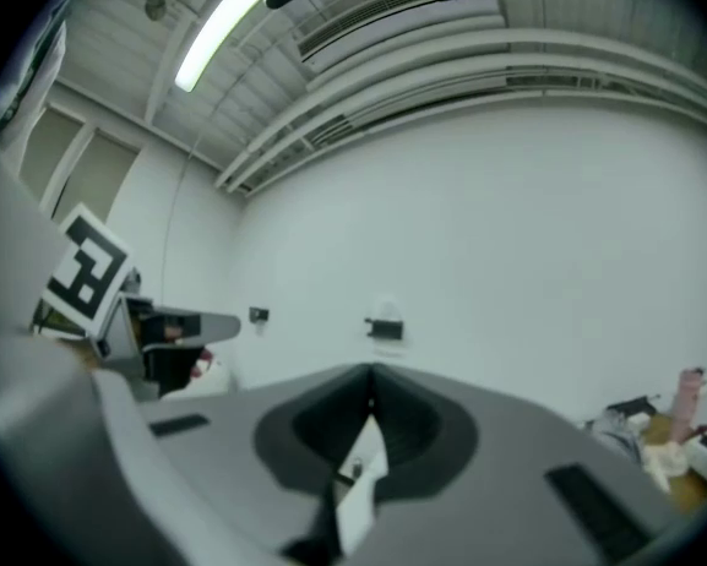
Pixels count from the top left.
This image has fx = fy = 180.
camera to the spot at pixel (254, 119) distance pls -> 148.8 cm
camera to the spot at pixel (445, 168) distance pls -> 88.5 cm
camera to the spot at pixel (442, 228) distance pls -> 84.1 cm
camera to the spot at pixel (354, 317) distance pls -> 102.7 cm
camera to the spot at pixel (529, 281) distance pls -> 57.8 cm
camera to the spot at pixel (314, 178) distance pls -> 157.6 cm
